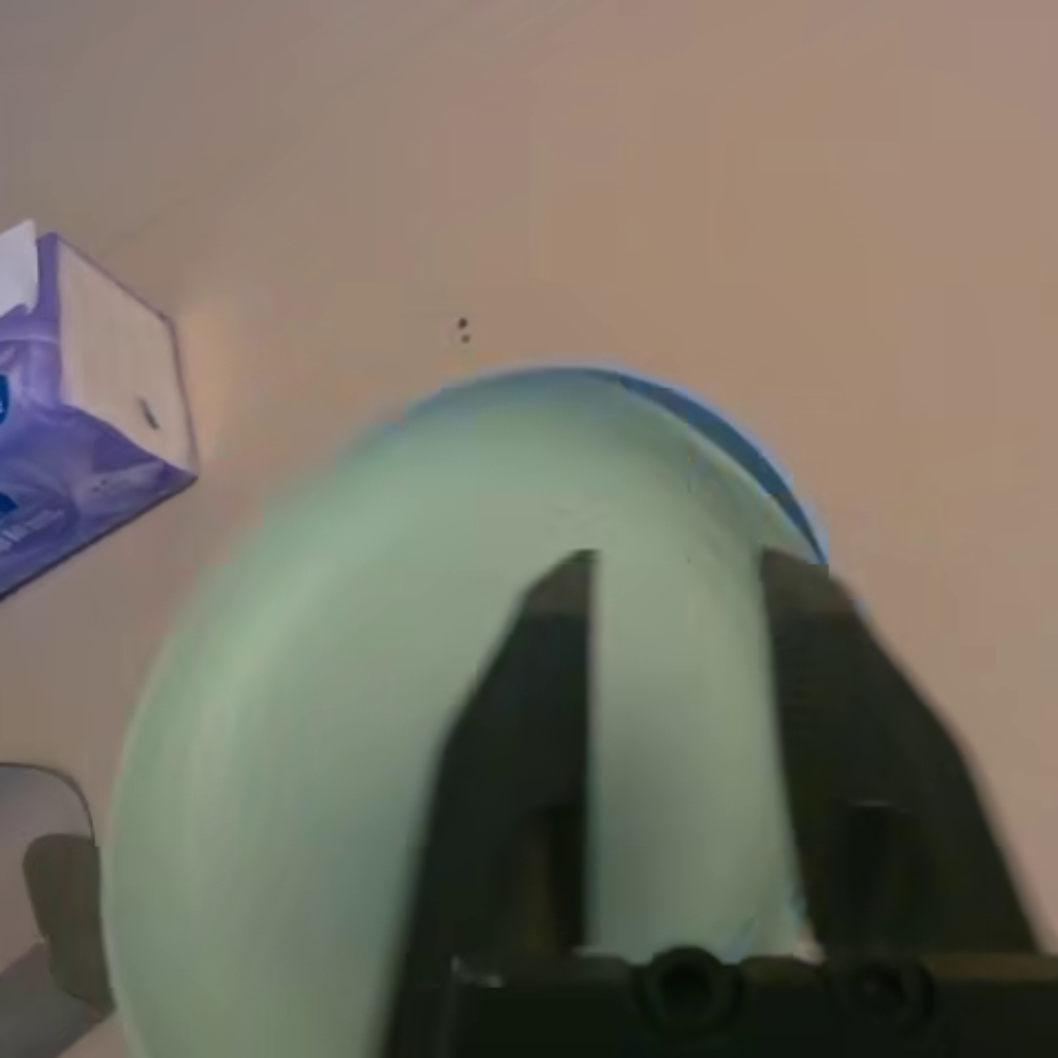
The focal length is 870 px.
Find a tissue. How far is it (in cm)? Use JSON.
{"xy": [51, 428], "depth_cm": 29.7}
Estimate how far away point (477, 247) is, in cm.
34.1
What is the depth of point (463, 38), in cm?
39.9
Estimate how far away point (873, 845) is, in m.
0.08
